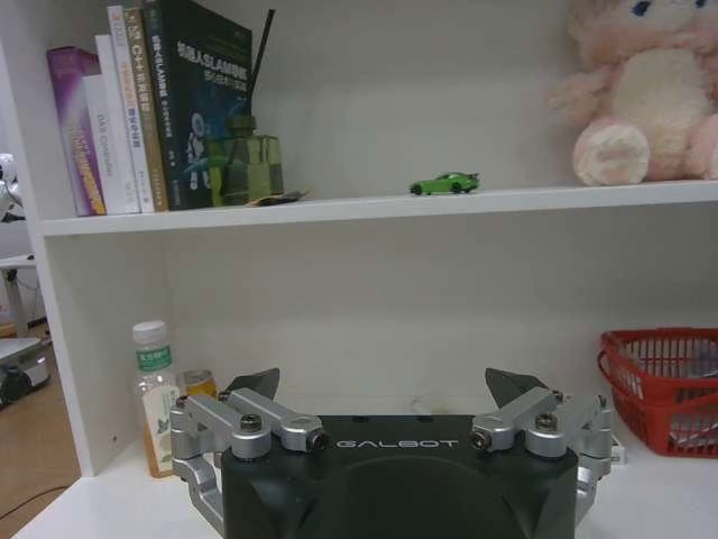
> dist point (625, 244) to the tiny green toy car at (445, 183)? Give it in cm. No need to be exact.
35 cm.
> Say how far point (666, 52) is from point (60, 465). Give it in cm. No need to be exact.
245 cm.
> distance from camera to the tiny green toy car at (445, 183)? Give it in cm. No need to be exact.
51 cm.
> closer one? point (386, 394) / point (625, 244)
Point (625, 244).
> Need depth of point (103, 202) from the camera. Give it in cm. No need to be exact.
57 cm.
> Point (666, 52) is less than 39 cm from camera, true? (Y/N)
N.
